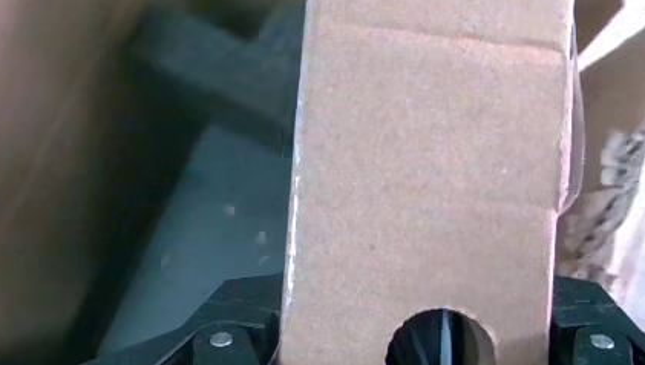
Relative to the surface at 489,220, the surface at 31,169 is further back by 0.265 meters.
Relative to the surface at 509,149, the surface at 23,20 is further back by 0.213 meters.
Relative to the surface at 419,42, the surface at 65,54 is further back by 0.254 meters.
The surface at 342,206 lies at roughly 0.121 meters from the camera.
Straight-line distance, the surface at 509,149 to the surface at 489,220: 0.013 meters.
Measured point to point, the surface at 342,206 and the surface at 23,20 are 0.268 meters apart.
